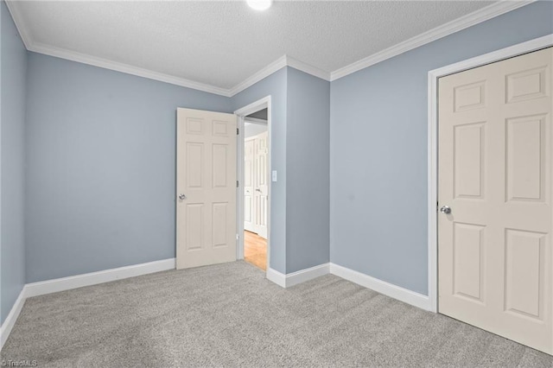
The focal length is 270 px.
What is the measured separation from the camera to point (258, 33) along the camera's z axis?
2402 mm

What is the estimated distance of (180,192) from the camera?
3.42 meters

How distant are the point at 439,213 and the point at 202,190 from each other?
107 inches

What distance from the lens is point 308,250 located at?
3113 millimetres

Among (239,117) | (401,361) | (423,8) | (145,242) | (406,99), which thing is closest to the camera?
(401,361)

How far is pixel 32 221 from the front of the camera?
2.61 meters

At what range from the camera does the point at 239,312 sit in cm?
232

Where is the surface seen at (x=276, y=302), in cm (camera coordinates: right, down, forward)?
(0, 112, 251)

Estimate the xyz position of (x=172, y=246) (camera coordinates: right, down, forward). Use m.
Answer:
(-1.36, 0.82, 3.46)

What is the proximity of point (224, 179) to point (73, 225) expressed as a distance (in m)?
1.76

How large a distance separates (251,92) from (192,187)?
1470 mm

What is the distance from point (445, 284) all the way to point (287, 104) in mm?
2274

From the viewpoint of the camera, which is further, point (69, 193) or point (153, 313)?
point (69, 193)

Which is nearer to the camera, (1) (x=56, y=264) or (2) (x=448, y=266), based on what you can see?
(2) (x=448, y=266)

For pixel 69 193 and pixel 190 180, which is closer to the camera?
pixel 69 193

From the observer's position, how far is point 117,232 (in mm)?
3064

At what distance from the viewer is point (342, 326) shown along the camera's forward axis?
2.10 m

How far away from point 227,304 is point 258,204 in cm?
323

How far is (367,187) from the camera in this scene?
2.90 m

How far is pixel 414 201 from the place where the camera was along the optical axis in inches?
98.3

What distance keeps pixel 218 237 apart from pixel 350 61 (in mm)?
2758

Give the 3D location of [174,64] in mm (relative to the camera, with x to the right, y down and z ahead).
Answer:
(-1166, -1375, 3051)

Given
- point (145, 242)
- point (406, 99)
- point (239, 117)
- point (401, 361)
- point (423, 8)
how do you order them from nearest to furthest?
1. point (401, 361)
2. point (423, 8)
3. point (406, 99)
4. point (145, 242)
5. point (239, 117)
